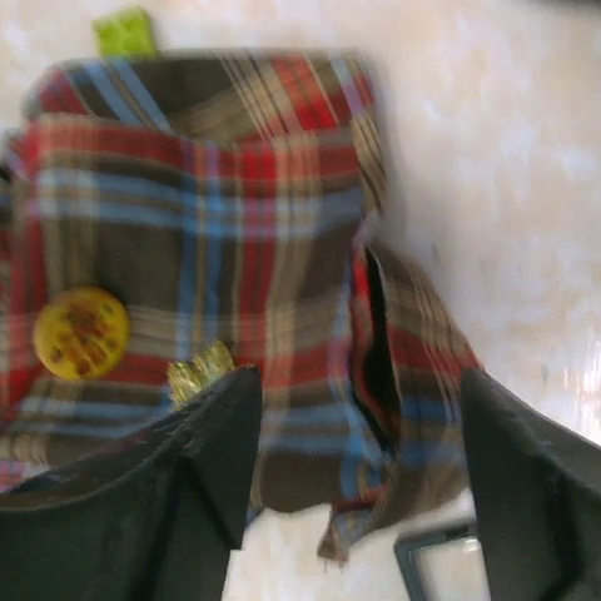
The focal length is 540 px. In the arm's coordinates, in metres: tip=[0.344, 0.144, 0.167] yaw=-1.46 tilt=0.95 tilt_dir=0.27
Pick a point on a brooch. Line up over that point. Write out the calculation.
Brooch: at (80, 332)
Spot straight below the gripper: (384, 369)
Gap right in the picture ≈ -0.148 m
Gap up in the picture ≈ 0.012 m
Picture right, in the arm's axes = (cos(yaw), sin(yaw)) = (cos(-1.46), sin(-1.46)) = (0.111, -0.994)
Picture up, in the arm's axes = (-sin(yaw), cos(yaw)) = (0.994, 0.111)
Move = gap right × picture right + gap up × picture up = -0.148 × (0.111, -0.994) + 0.012 × (0.994, 0.111) = (-0.004, 0.148) m
New position = tip + move = (0.344, 0.144) + (-0.004, 0.148) = (0.340, 0.292) m
Distance to move = √((-0.004)² + 0.148²) = 0.148 m
Already lined up (within 0.02 m)? 0.148 ≥ 0.02, so no
